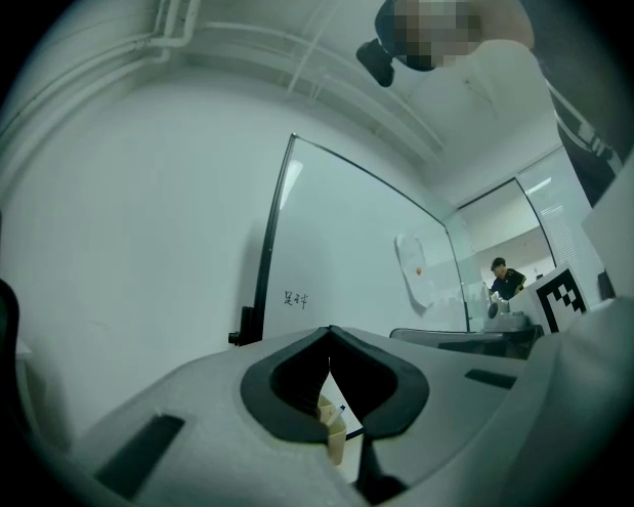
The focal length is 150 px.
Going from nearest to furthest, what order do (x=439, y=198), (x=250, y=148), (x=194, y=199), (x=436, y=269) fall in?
(x=194, y=199) < (x=436, y=269) < (x=250, y=148) < (x=439, y=198)

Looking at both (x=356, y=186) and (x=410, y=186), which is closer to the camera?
(x=356, y=186)

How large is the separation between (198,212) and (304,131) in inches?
49.59

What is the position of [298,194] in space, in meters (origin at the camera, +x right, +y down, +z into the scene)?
(-0.049, -0.155, 0.385)

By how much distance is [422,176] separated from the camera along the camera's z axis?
214.1 cm

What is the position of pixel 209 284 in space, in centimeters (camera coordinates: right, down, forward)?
(-18.8, 5.4, 23.9)

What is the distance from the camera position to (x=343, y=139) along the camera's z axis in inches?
52.49

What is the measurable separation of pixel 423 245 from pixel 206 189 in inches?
32.48

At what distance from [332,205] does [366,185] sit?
0.230 meters

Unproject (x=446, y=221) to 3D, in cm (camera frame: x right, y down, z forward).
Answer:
(141.5, -34.7, 137.3)

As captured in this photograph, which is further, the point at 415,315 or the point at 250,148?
the point at 250,148

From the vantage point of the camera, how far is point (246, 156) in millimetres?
770

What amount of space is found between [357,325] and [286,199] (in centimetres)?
35.1

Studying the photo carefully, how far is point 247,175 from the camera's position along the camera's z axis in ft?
1.112

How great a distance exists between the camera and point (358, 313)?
355mm

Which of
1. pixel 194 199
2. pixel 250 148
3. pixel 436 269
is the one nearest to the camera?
pixel 194 199

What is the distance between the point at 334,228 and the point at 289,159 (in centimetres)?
24.8

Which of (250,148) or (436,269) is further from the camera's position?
(250,148)

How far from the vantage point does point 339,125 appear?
1435 millimetres

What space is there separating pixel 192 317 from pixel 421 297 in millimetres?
651

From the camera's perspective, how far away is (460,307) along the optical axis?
68.8cm

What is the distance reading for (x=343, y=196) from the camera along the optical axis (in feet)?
1.537

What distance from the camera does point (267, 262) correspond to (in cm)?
29.5
